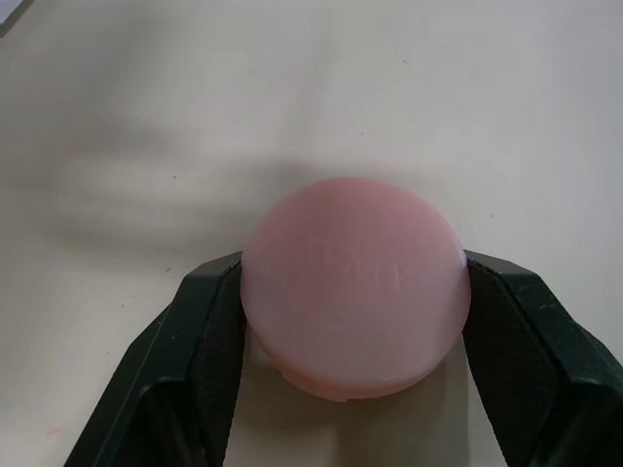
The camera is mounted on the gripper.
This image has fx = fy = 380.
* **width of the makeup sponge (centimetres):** 4.8
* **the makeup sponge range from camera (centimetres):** 7.8
